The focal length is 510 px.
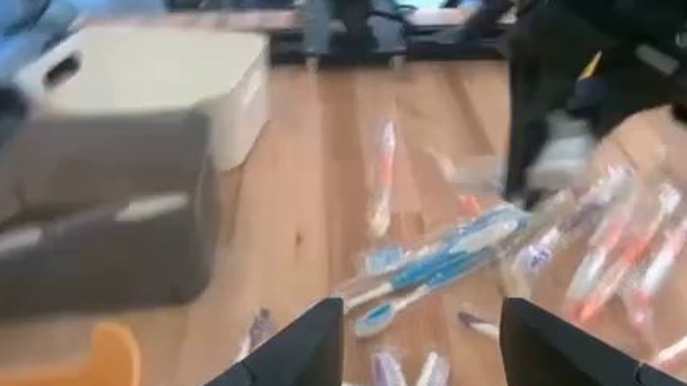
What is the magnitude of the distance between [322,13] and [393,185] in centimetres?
34.6

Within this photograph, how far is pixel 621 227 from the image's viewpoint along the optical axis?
382 mm

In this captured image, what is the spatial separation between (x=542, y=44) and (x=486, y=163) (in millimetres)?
283

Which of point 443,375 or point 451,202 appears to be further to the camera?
point 451,202

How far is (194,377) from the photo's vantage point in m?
0.314

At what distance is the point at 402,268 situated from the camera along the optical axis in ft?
1.238

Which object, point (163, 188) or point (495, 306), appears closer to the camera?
point (495, 306)

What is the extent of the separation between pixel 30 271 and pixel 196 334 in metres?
0.107

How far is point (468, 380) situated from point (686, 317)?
16.7 cm

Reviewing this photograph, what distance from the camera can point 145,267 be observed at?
1.098 feet

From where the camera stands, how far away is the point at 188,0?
235.0 cm

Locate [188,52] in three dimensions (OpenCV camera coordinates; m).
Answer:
(-0.156, -0.141, 0.541)

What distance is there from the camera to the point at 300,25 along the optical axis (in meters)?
0.733

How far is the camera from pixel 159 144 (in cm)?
42.7

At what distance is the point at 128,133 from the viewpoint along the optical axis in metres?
0.419

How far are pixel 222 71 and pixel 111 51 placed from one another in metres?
0.117

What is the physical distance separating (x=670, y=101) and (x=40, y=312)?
1.268 ft

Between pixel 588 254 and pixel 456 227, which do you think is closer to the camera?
pixel 588 254

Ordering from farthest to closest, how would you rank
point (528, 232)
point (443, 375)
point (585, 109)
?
1. point (528, 232)
2. point (443, 375)
3. point (585, 109)

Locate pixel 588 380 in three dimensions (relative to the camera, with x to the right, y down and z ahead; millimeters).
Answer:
(34, 26, 67)

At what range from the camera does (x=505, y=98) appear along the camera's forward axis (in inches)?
22.82

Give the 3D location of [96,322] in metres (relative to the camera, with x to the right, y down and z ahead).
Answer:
(-0.166, 0.088, 0.353)

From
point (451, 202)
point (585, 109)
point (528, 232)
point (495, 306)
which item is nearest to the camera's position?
point (585, 109)
